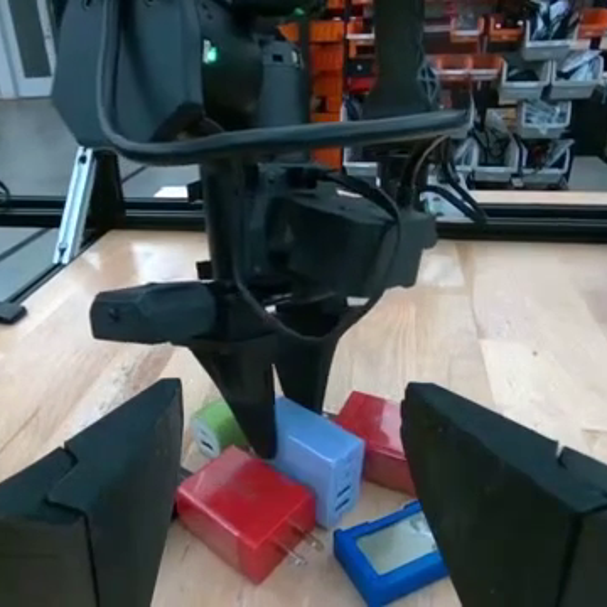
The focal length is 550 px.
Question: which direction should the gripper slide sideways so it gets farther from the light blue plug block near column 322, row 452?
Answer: left

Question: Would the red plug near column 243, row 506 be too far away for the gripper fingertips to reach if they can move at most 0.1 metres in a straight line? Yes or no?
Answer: yes

